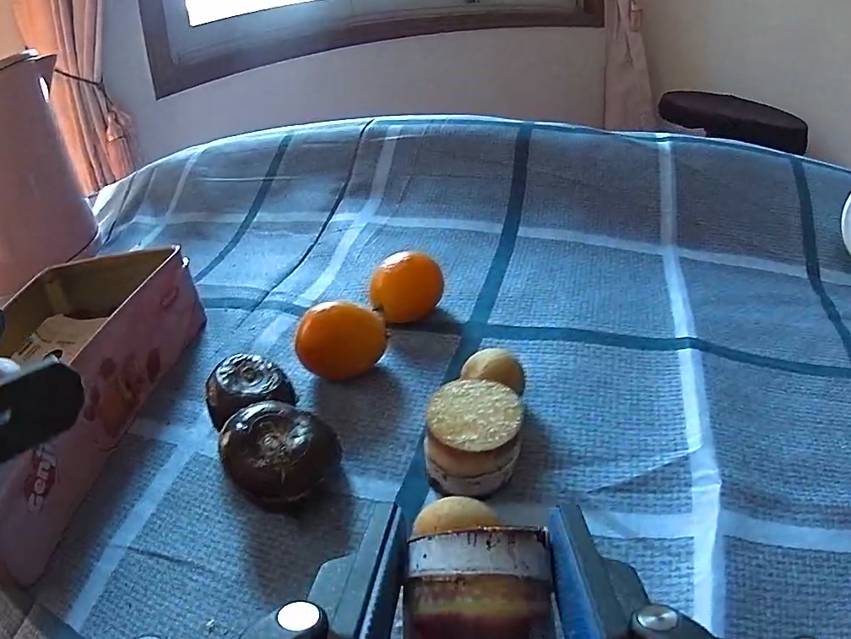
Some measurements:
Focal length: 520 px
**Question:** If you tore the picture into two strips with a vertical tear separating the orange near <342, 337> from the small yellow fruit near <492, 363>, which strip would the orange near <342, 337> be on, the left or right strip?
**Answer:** Left

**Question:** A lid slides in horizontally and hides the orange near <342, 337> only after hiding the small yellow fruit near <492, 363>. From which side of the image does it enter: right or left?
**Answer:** Right

